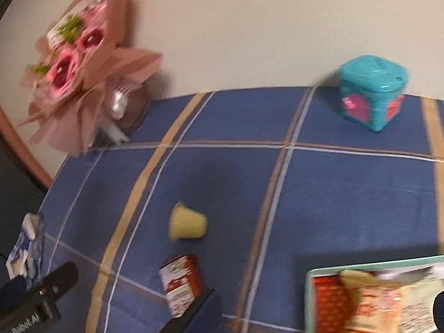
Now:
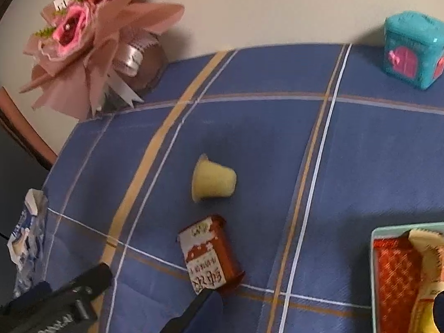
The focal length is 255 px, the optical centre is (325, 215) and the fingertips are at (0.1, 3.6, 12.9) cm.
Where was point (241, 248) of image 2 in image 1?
[210, 281]
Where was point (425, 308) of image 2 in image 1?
out of view
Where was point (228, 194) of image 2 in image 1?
[199, 236]
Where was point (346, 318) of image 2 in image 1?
out of view
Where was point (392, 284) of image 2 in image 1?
[328, 314]
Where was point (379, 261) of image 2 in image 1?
[317, 295]
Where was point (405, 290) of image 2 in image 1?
[339, 319]
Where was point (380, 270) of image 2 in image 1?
[318, 303]
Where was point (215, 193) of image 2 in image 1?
[189, 235]
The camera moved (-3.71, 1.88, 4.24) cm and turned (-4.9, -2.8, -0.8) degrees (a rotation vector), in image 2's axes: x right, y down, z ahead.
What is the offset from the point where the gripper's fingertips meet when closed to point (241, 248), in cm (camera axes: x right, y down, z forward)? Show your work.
Same point in image 1: (210, 281)
Lens distortion: too large to triangulate
Estimated depth ≈ 21.7 cm
Right of the camera ≈ -7.4 cm
Down from the camera ≈ 2.9 cm
From the fingertips = (right, down, depth) − fingertips = (-7.4, 2.9, 21.7) − (0.1, 3.6, 12.9) = (-7.5, -0.7, 8.8) cm
Would closing now pinch that exact spot? no
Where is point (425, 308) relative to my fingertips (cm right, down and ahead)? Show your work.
Same point in image 1: out of view, so can't triangulate
Estimated depth ≈ 14.0 cm
Right of the camera ≈ 6.1 cm
Down from the camera ≈ 5.7 cm
From the fingertips = (right, down, depth) − fingertips = (6.1, 5.7, 14.0) − (0.1, 3.6, 12.9) = (6.0, 2.1, 1.1) cm
Would closing now pinch that exact spot? no
